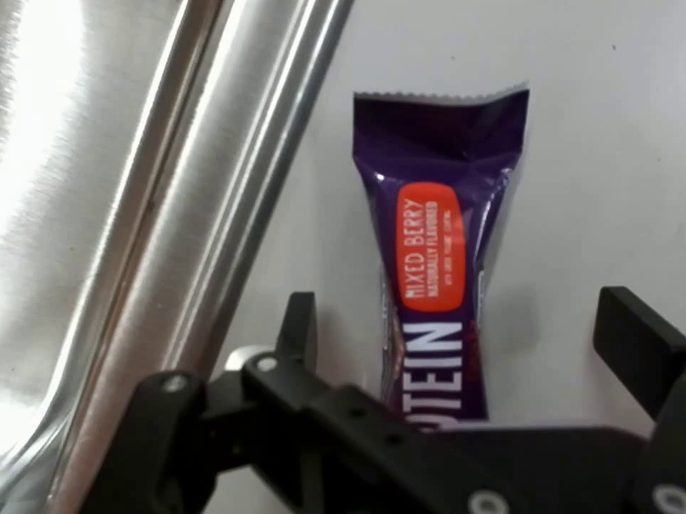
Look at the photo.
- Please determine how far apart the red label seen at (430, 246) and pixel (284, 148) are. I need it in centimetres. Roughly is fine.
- 5 centimetres.
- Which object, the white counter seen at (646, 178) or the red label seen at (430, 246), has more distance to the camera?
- The white counter.
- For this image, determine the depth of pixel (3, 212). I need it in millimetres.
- 172 millimetres.
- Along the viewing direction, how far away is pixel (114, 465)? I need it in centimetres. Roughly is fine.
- 8 centimetres.
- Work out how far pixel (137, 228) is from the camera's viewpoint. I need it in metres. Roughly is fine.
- 0.17 metres.
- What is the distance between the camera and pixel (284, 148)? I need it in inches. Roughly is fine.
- 6 inches.
